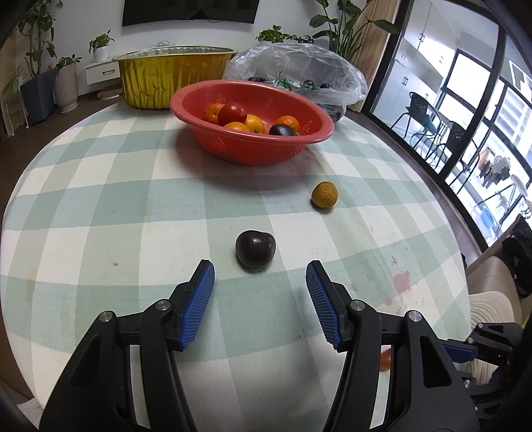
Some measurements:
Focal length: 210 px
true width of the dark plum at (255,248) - 3 cm.
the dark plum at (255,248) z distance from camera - 14 cm.
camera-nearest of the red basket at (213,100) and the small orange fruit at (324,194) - The small orange fruit.
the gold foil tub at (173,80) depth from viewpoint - 25 cm.
